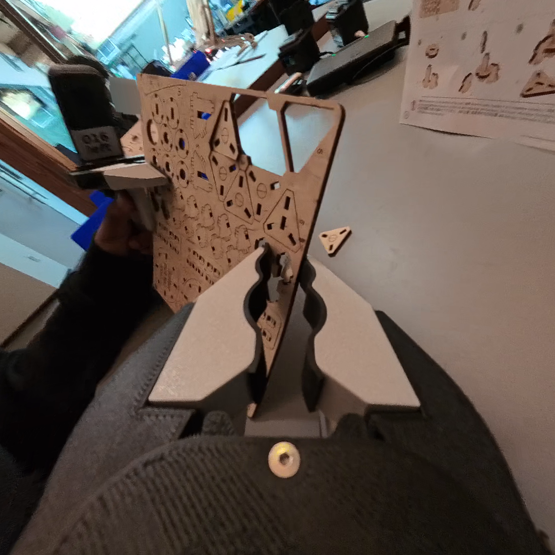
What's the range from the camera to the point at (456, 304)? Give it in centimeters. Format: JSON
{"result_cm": 14.5}

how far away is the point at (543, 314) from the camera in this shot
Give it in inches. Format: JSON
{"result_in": 4.8}

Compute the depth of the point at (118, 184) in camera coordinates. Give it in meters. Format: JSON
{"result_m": 0.220}

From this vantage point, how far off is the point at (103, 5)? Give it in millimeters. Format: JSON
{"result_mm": 4602}

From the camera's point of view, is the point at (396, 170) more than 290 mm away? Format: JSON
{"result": false}

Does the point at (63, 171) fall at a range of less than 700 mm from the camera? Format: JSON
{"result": false}

